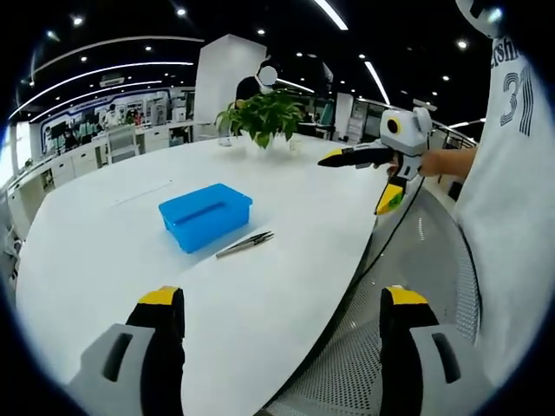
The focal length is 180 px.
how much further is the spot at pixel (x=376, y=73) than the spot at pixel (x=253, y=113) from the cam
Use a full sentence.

The extra depth of the spot at pixel (x=376, y=73) over the spot at pixel (x=253, y=113) is 229.7 cm.

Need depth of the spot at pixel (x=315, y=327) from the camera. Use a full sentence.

The z-distance from the camera to the spot at pixel (x=315, y=327) is 19.7 cm.

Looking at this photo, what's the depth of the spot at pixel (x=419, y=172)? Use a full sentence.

The spot at pixel (x=419, y=172) has a depth from the camera of 23.6 cm.

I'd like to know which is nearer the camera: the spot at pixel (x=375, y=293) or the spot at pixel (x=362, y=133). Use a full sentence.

Between the spot at pixel (x=375, y=293) and the spot at pixel (x=362, y=133), the one more in the foreground is the spot at pixel (x=375, y=293).

